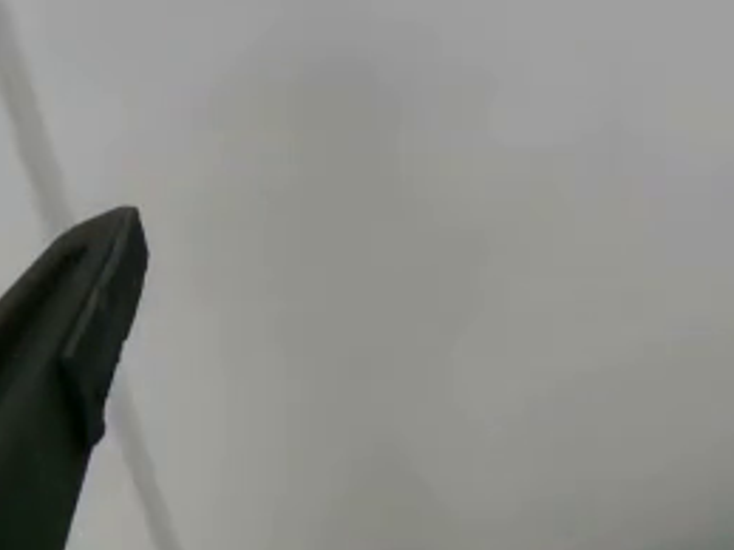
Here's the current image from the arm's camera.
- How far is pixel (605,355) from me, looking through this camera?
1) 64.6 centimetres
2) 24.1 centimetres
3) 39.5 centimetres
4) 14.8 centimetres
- 3
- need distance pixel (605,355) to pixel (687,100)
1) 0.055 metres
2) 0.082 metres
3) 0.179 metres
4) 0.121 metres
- 4
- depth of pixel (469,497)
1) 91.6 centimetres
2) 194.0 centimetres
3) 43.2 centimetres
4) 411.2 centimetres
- 3
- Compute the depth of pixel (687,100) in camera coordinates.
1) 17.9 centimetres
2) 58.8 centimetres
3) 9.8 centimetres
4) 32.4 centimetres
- 4
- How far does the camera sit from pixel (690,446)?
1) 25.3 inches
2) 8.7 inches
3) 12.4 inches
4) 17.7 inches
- 4
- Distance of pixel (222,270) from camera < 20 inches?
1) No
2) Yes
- 2
